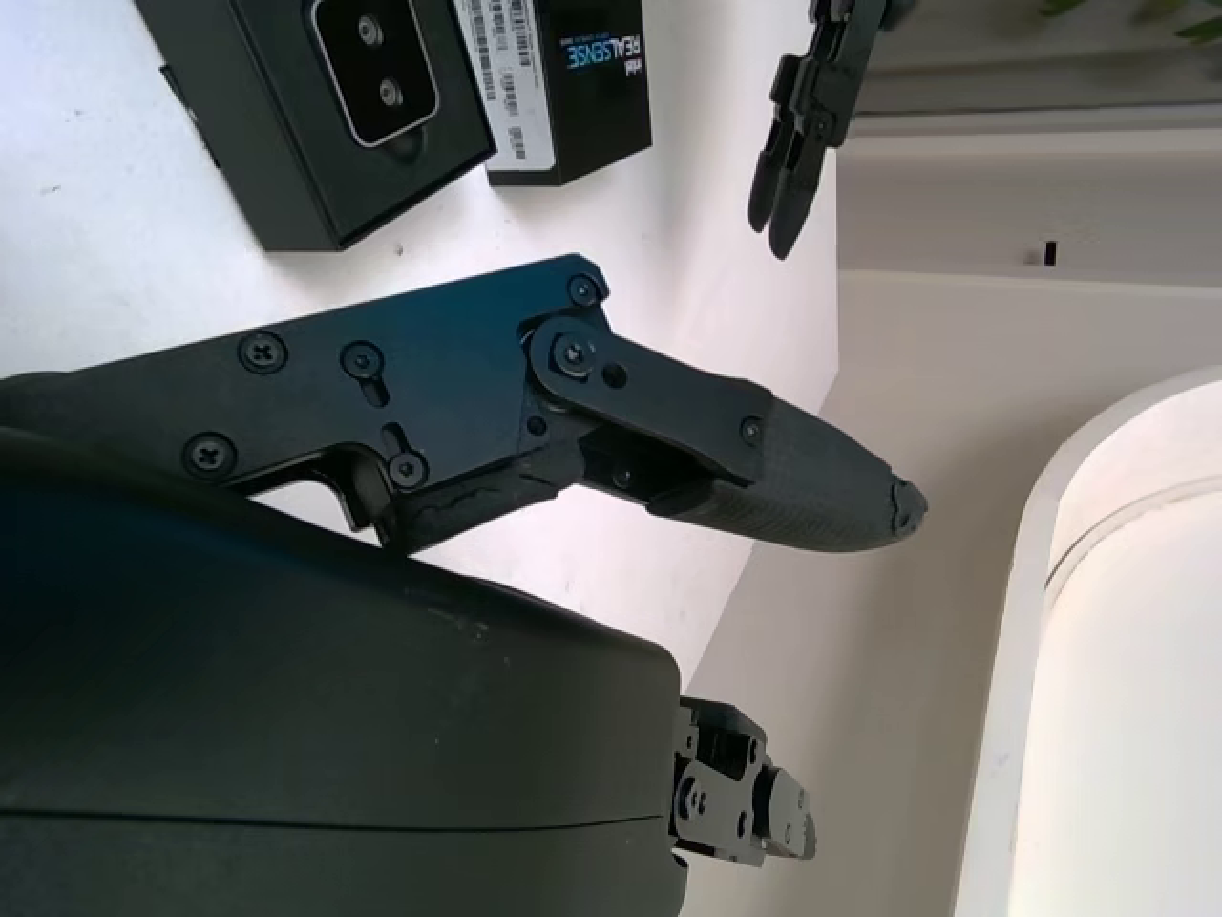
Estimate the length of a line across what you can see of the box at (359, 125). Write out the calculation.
True span ≈ 9.5 cm
Endpoints: (197, 125), (487, 125)
Span in the image = 487 - 197 = 290 px
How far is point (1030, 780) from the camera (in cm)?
73.2
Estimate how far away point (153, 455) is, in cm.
6.7
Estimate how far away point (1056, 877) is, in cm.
67.6
